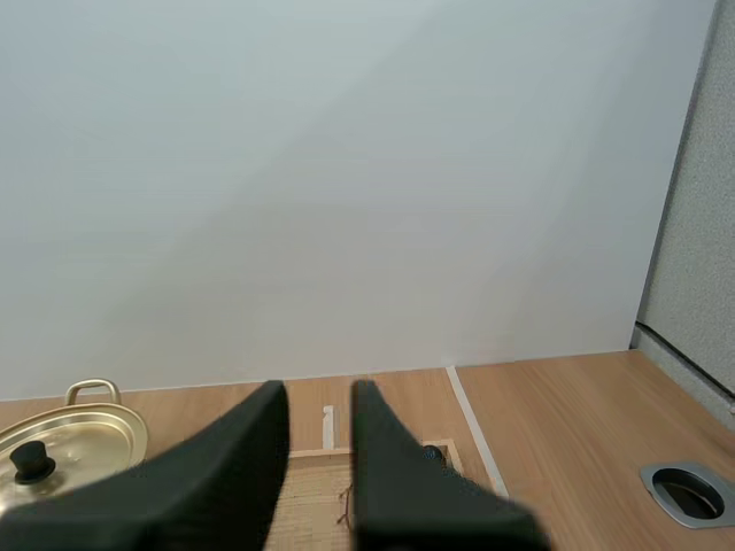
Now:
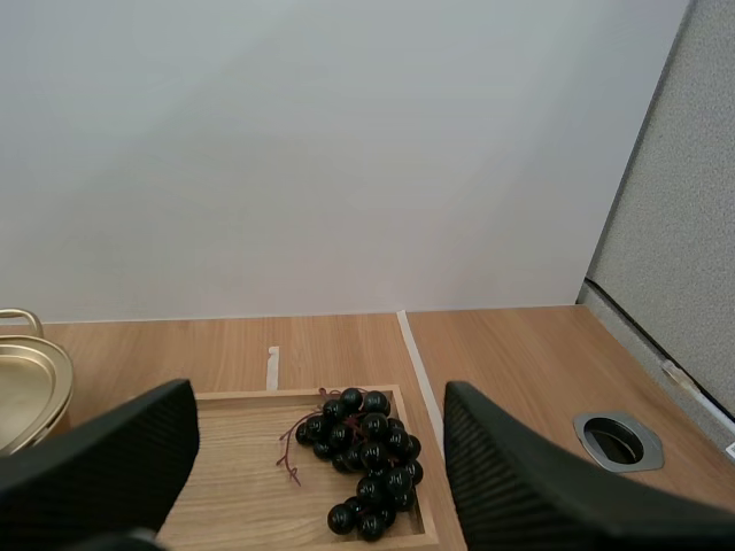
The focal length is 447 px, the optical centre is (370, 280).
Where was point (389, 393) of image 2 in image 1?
[444, 447]
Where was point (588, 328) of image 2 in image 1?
[646, 374]
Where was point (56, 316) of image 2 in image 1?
[130, 385]
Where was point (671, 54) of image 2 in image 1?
[692, 101]
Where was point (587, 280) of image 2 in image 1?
[638, 324]
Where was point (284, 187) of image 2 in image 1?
[331, 254]
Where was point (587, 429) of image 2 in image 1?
[656, 481]
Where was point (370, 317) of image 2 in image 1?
[419, 373]
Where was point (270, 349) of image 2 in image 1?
[324, 408]
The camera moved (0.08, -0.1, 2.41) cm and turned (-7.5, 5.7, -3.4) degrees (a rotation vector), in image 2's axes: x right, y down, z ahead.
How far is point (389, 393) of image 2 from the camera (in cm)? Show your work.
In image 1: (444, 447)
Lens distortion: small
With the camera's turn undone = (444, 447) rotated by (7.5, -5.7, 3.4) degrees = (389, 384)
Parallax in y = 384 - 393 = -9 px, too small to triangulate
Depth by eye: about 45.4 cm
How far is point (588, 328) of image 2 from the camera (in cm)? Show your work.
In image 1: (646, 374)
Lens distortion: small
With the camera's turn undone = (646, 374) rotated by (7.5, -5.7, 3.4) degrees = (579, 325)
Parallax in x = 579 - 588 = -9 px, too small to triangulate
Depth by eye: about 59.3 cm
